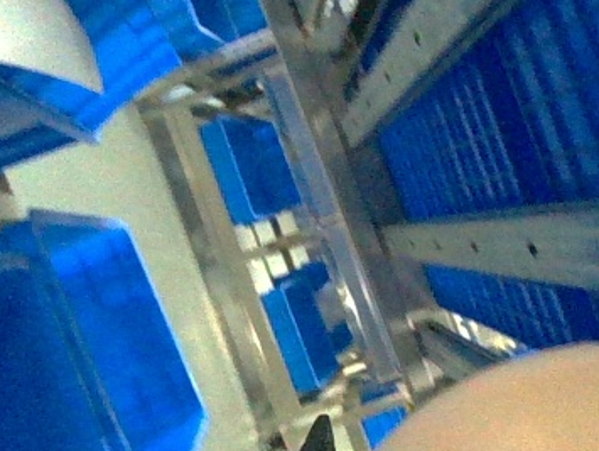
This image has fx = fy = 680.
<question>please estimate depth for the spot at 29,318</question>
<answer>roughly 557 mm</answer>
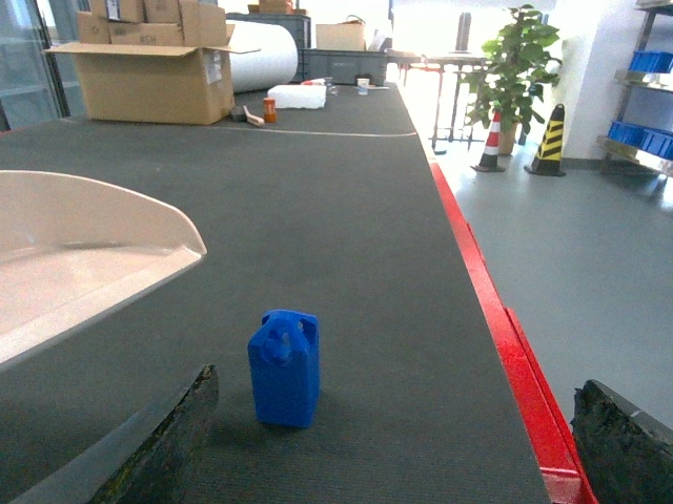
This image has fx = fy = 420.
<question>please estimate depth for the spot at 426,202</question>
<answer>roughly 848 mm</answer>
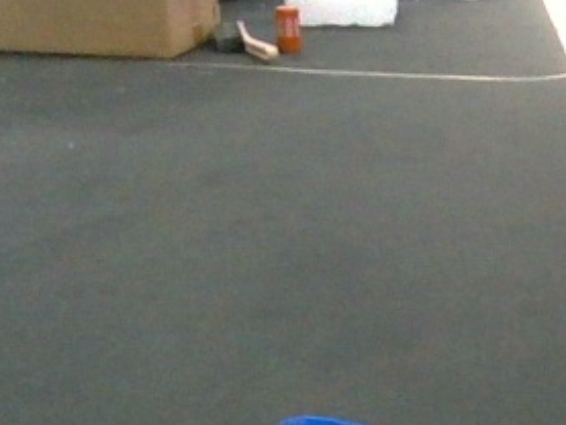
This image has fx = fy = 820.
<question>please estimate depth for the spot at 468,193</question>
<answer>roughly 865 mm</answer>
